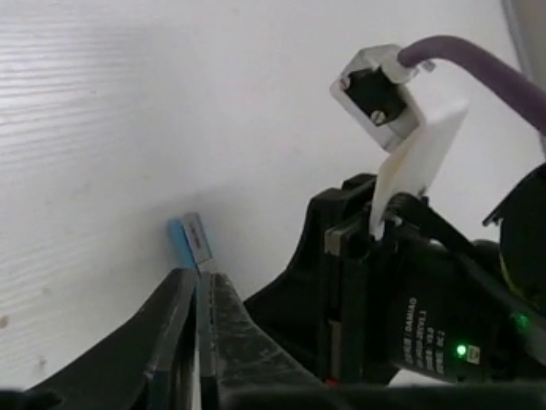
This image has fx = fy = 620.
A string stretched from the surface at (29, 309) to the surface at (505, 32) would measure 56 cm.
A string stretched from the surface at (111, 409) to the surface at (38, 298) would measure 23 cm.
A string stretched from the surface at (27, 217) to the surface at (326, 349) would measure 15 cm.
